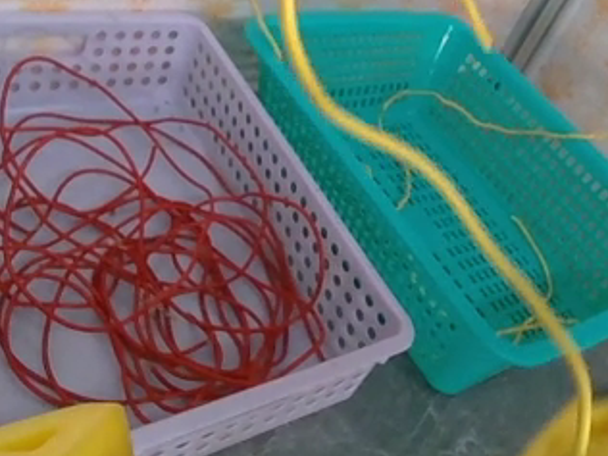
**How far does the spot at pixel (93,204) lie from the point of view of this shot? Round it. Say it as you would aloud.**
fifty-five centimetres

**Is the spot at pixel (54,437) or the spot at pixel (24,368) the nearer one?**
the spot at pixel (54,437)

**Find the distance between the spot at pixel (439,231) and the camera. Round it. Say it as you would aloud.**
sixty-six centimetres

**What distance separates the spot at pixel (303,395) from the camera? Round it. Say it as you would aloud.**
forty-six centimetres

